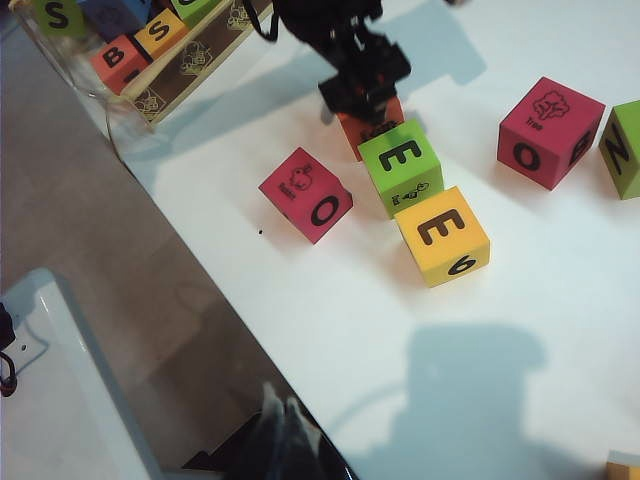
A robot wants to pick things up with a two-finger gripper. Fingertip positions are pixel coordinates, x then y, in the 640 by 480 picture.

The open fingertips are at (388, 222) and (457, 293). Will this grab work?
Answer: Yes

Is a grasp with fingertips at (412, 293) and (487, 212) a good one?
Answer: Yes

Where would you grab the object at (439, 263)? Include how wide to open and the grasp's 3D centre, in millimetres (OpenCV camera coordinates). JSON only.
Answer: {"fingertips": [[398, 262], [487, 222]], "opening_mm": 73, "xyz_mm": [90, 3, 348]}

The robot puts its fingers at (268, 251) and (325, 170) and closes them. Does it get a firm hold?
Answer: No

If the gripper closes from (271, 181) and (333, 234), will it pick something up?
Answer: Yes

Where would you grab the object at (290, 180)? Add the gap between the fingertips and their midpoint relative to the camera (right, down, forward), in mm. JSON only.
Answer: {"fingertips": [[257, 207], [346, 221]], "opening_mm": 87, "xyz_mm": [-22, -21, 395]}

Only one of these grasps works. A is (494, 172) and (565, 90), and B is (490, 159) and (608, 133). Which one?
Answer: A

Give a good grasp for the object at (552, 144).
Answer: [[506, 105], [592, 173]]

